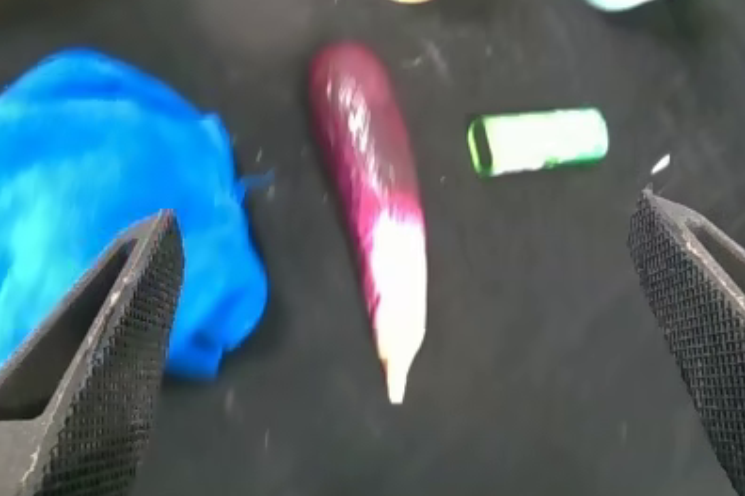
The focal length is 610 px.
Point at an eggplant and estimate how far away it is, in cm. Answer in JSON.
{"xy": [362, 136], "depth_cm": 28.1}
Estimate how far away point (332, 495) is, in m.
0.272
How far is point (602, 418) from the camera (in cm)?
33.4
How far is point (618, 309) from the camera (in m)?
0.355
